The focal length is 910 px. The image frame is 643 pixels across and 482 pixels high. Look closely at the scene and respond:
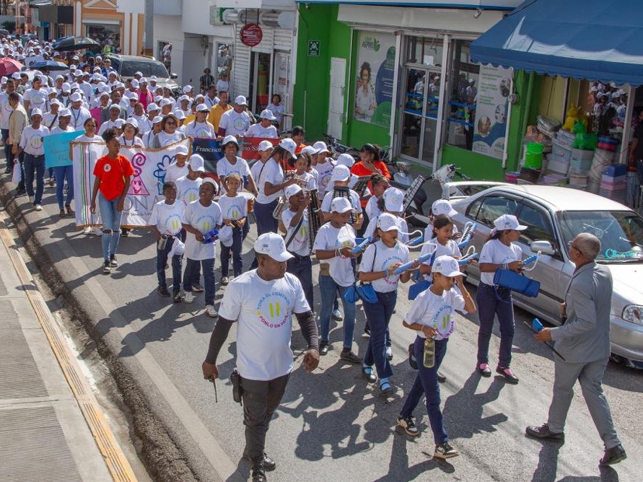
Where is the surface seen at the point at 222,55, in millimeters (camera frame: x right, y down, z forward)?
(-3696, -6939, 34034)

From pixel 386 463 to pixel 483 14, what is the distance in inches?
509

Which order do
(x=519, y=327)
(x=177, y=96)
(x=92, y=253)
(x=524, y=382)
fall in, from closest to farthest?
1. (x=524, y=382)
2. (x=519, y=327)
3. (x=92, y=253)
4. (x=177, y=96)

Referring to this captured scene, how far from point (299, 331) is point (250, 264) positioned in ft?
9.78

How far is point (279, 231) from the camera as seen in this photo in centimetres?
1177

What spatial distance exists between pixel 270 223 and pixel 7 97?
9751mm

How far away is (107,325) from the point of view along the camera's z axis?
984 cm

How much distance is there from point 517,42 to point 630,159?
2779 mm

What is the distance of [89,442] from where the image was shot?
6.99 m

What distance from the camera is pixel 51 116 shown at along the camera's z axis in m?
16.5

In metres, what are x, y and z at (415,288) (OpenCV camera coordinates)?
(0.79, 0.40, 7.63)

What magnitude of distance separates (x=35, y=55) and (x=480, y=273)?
3032cm

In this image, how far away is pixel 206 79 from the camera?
108ft

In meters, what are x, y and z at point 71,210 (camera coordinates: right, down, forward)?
(-4.19, -0.51, 15.17)

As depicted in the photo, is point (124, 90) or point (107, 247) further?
point (124, 90)

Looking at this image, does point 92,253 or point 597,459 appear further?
point 92,253

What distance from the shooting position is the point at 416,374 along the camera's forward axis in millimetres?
8842

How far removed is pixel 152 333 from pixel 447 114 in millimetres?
11801

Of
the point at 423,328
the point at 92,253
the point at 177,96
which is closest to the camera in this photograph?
the point at 423,328

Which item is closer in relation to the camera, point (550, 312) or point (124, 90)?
point (550, 312)

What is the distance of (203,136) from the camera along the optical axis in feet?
51.8

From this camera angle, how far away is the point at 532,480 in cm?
674

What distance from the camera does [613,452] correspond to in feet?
22.6
